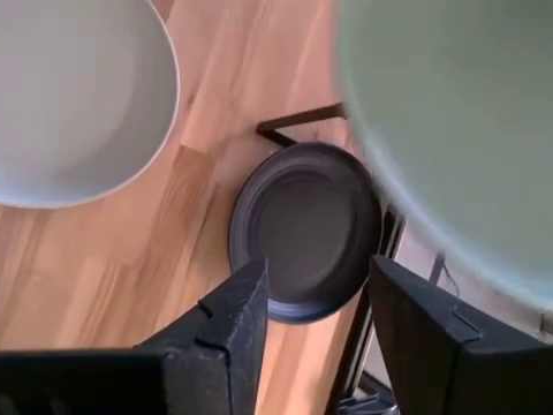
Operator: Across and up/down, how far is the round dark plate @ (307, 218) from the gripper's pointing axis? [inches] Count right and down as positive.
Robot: 0.5, 4.0
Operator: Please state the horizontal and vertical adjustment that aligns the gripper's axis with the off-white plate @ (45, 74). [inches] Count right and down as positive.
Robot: -7.7, -2.0
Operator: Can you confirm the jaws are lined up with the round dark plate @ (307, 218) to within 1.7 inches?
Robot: Nope
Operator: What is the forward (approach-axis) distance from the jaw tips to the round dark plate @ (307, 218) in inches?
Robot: 11.5
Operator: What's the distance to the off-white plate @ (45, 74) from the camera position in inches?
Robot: 11.2
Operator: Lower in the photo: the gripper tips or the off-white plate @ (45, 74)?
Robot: The gripper tips
